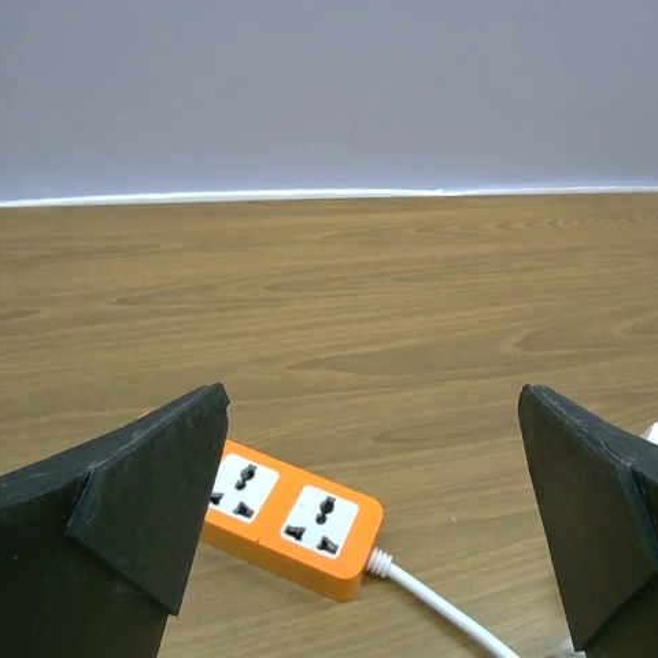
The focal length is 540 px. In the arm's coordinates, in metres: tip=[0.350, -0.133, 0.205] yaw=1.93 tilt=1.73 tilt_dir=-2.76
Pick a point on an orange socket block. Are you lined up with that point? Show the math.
Orange socket block: at (267, 501)
Where the gripper would land, going straight down: (337, 643)
Error right in the image ≈ -0.044 m
Error up in the image ≈ 0.058 m
Image right, in the arm's axes = (cos(yaw), sin(yaw)) = (cos(1.93), sin(1.93)) = (-0.352, 0.936)
Image up, in the arm's axes = (-sin(yaw), cos(yaw)) = (-0.936, -0.352)
Move = error right × image right + error up × image up = -0.044 × (-0.352, 0.936) + 0.058 × (-0.936, -0.352) = (-0.039, -0.062) m
Target = tip + move = (0.350, -0.133) + (-0.039, -0.062) = (0.311, -0.195) m
Distance to move = √((-0.039)² + (-0.062)²) = 0.073 m
Lined up (within 0.02 m)? 0.073 ≥ 0.02, so no
